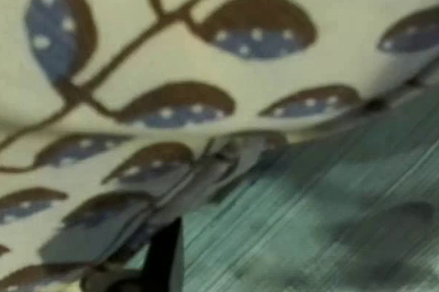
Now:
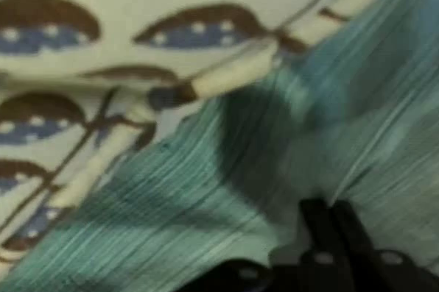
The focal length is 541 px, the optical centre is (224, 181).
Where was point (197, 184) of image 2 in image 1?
[291, 200]
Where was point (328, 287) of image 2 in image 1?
on the gripper
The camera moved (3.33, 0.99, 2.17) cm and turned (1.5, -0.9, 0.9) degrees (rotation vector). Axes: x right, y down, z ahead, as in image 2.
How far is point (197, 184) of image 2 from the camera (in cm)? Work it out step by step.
In image 1: (291, 200)
Lens distortion: small
With the camera's turn undone = (291, 200) rotated by (-1.5, 0.9, -0.9) degrees = (300, 213)
Disparity in x = 300 - 197 = 103 px
Pixels from centre = 300 - 224 = 76 px
Depth = (focal length * move right - pixels from centre * move ahead) / disparity = (541 * 3.33 - 76 * 2.17) / 103 = (1801.53 - 164.92) / 103 = 1636.61 / 103 = 15.9 cm
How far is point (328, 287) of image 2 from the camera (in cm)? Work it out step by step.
In image 1: it moves with the camera, so can't triangulate
Estimated depth ≈ 11.1 cm
